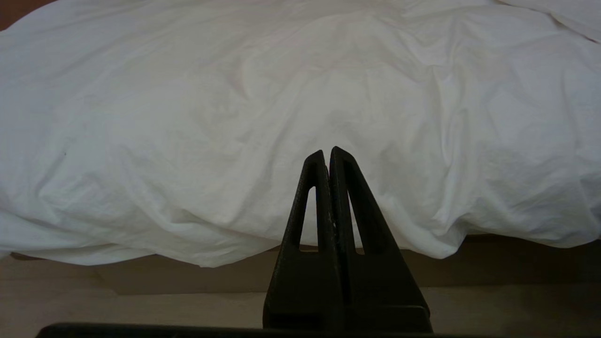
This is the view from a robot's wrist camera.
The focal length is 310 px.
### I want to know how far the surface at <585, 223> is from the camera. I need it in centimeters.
40.6 cm

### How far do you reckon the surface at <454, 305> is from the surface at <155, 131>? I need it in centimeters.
80.5 cm

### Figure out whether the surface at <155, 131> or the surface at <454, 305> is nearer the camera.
the surface at <155, 131>

